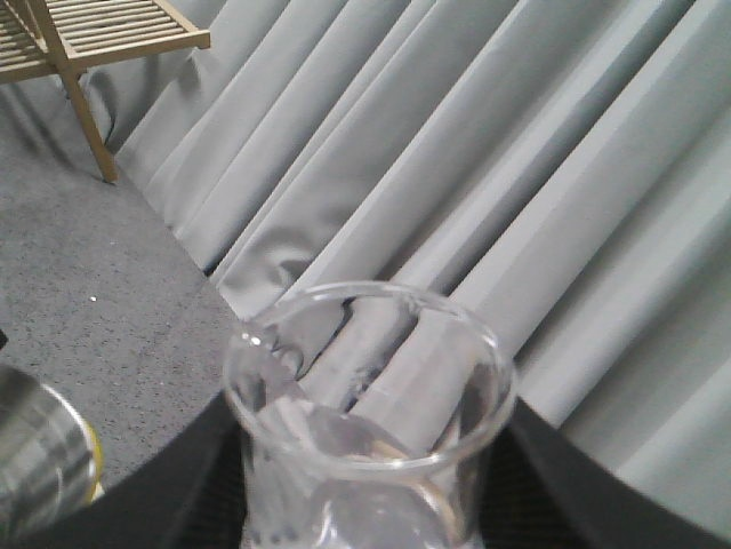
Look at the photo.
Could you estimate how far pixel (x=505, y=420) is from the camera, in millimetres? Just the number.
92
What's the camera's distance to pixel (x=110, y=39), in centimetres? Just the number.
77.9
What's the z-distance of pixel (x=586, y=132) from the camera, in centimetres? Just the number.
57.5
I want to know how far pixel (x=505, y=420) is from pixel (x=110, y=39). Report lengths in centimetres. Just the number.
85.3
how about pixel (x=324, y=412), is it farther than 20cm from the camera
no
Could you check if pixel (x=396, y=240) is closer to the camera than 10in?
no
